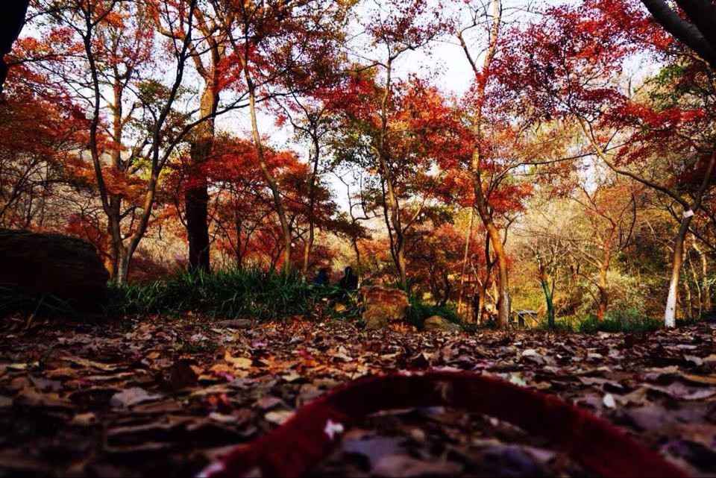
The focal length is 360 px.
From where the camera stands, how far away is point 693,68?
856 centimetres

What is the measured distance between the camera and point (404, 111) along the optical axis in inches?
455

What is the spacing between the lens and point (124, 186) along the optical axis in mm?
11570

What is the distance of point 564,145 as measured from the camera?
14.8 meters

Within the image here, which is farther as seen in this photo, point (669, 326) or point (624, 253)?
point (624, 253)

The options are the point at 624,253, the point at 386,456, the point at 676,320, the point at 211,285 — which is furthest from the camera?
the point at 624,253

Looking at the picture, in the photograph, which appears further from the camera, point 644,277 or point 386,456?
point 644,277

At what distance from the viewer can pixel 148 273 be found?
1533 centimetres

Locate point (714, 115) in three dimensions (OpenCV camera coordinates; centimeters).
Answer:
(812, -280, 828)

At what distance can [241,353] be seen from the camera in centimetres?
242

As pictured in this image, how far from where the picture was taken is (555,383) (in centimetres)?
153

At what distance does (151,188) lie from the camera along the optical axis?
7316mm

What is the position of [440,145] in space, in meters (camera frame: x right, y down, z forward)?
(2.54, -2.87, 11.19)

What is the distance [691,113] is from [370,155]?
8370 millimetres

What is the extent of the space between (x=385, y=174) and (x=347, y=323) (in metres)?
6.12

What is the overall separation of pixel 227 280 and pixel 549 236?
622 inches

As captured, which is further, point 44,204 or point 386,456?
point 44,204

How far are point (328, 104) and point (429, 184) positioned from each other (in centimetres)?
455

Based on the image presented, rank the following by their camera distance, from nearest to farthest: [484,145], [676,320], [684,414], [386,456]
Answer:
1. [386,456]
2. [684,414]
3. [676,320]
4. [484,145]

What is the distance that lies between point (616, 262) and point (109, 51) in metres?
21.4

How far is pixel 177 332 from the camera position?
12.5 feet

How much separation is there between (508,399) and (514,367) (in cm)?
108

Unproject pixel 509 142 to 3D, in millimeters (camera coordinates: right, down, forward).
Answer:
(4435, -2811, 10617)
